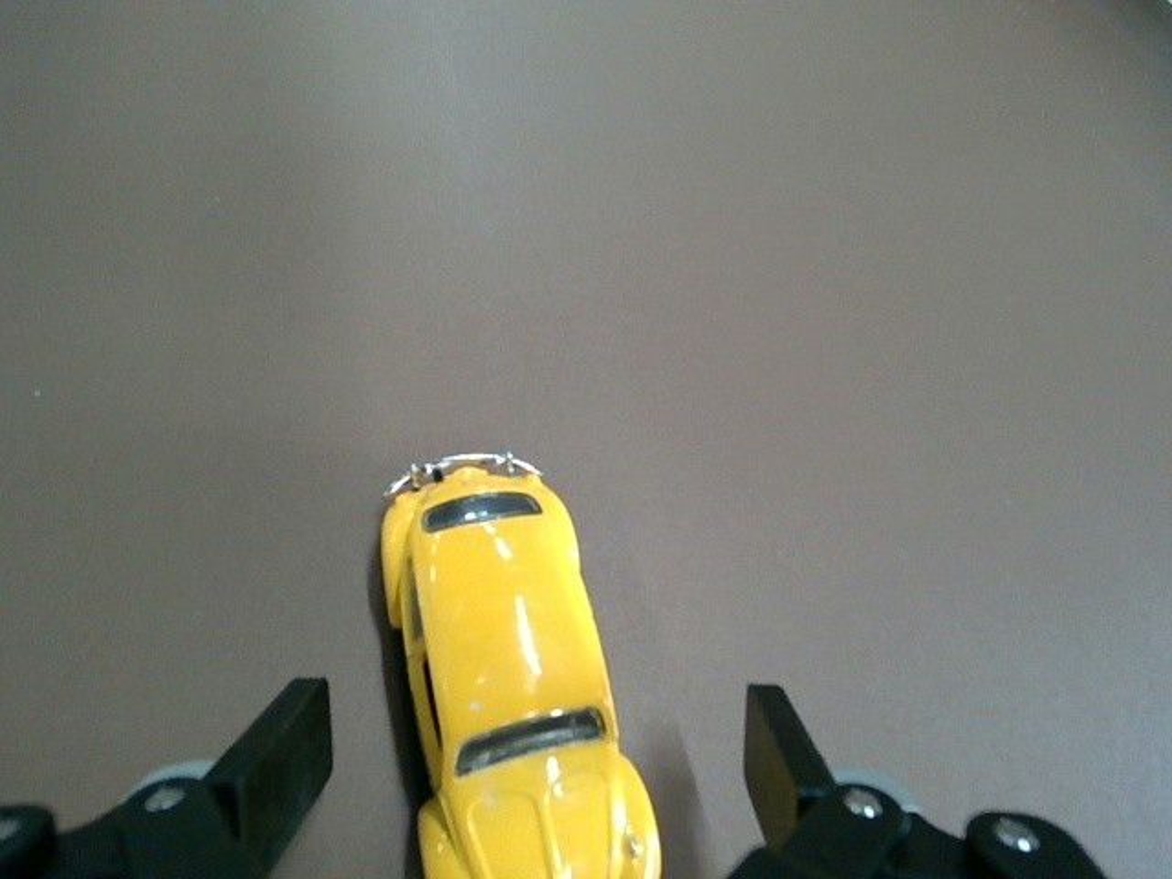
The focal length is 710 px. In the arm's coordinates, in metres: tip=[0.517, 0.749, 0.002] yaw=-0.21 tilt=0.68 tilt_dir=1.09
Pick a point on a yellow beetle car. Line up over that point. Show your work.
Yellow beetle car: pixel (539, 795)
Where the gripper would land: (543, 700)
Error right in the image ≈ -0.003 m
Error up in the image ≈ -0.022 m
Image right, in the arm's axes = (cos(yaw), sin(yaw)) = (cos(-0.21), sin(-0.21)) = (0.978, -0.208)
Image up, in the arm's axes = (-sin(yaw), cos(yaw)) = (0.208, 0.978)
Move = error right × image right + error up × image up = -0.003 × (0.978, -0.208) + (-0.022) × (0.208, 0.978) = (-0.008, -0.021) m
Target = tip + move = (0.517, 0.749) + (-0.008, -0.021) = (0.509, 0.728) m
Length of the move = √((-0.008)² + (-0.021)²) = 0.022 m
Lined up to begin with (within 0.02 m)? 0.022 ≥ 0.02, so no
